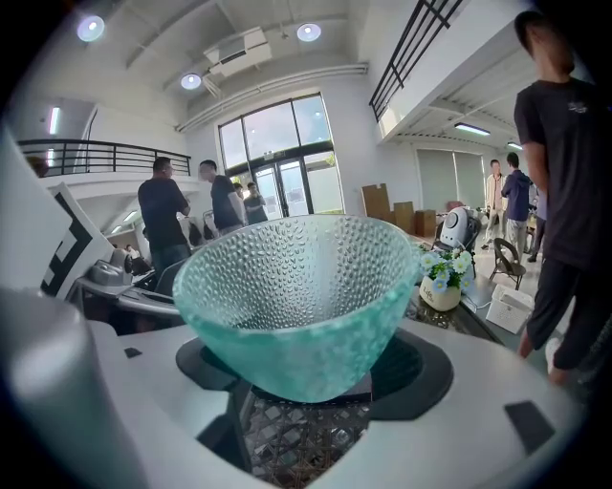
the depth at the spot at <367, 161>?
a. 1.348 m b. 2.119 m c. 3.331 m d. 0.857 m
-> c
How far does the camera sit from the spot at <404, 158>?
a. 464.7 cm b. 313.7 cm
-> b
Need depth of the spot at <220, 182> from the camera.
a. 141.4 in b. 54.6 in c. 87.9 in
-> b
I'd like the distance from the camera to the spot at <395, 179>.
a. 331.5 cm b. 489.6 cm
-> a
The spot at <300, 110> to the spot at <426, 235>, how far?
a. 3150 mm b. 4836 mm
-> b
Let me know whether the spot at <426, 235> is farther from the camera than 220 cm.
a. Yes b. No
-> a
